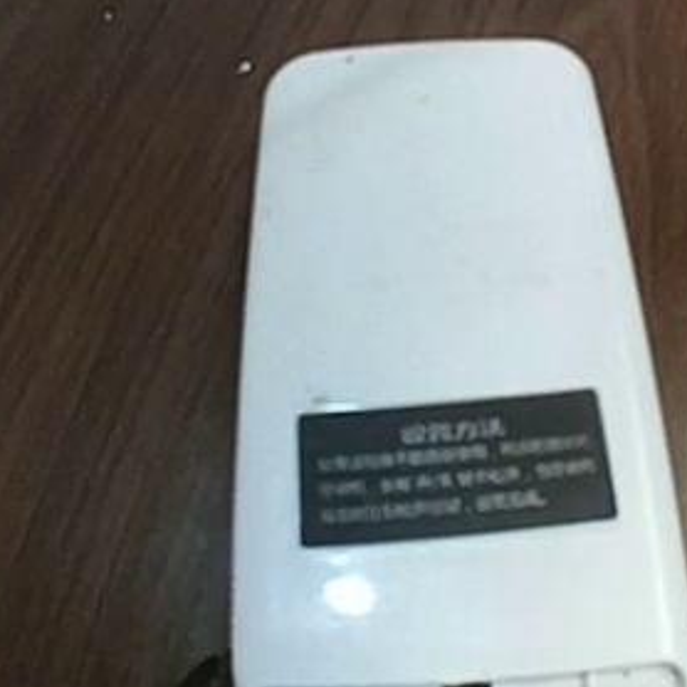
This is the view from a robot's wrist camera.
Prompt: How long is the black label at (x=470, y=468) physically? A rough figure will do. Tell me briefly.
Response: The estimate for the length of the black label at (x=470, y=468) is 3 centimeters.

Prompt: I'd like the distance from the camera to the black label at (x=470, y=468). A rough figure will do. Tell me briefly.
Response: From the viewpoint of this photo, the black label at (x=470, y=468) is 9 centimeters away.

